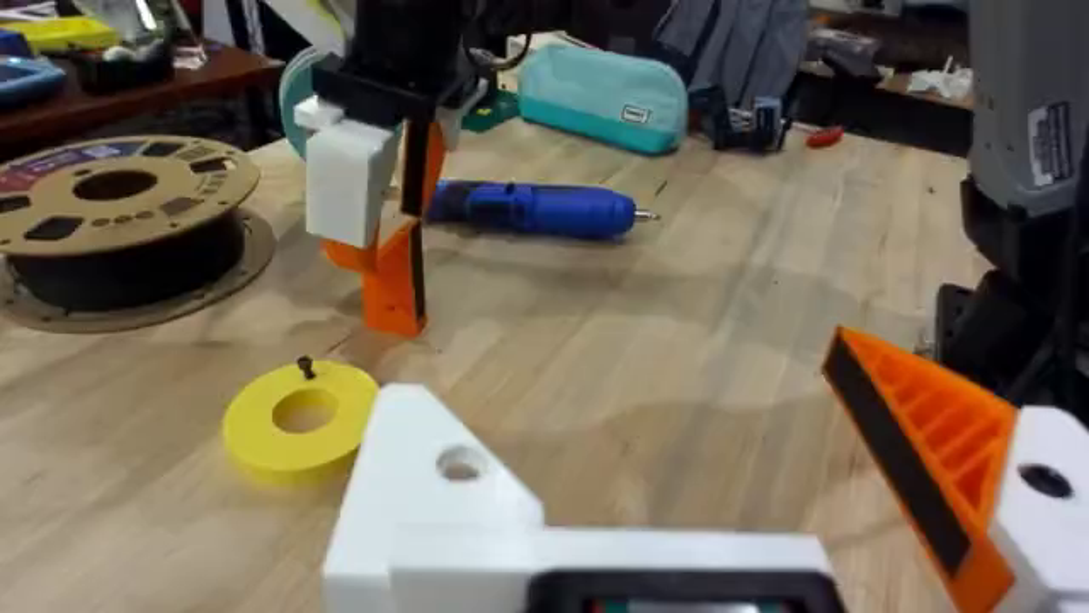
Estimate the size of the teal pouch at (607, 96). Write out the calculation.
Physical size ≈ 22.4 cm
Opposite edges: (521, 74), (686, 116)
Apparent size = sqrt((686 - 521)^2 + (116 - 74)^2) = 170 px
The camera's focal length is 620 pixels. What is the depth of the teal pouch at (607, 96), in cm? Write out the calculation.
Distance from the camera = focal length * physical size / apparent size = 620 * 22.4 / 170 = 81.7 cm
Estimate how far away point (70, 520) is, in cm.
31.3
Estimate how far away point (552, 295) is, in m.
0.501
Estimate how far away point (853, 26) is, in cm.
192.0
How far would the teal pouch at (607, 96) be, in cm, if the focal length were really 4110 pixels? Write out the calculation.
Distance from the camera = focal length * physical size / apparent size = 4110 * 22.4 / 170 = 541.6 cm
